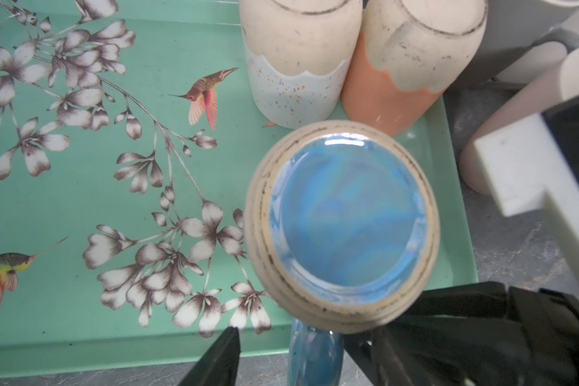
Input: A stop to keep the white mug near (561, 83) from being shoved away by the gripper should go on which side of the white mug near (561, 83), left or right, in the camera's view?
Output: Right.
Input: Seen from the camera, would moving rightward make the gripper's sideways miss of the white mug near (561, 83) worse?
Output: No.
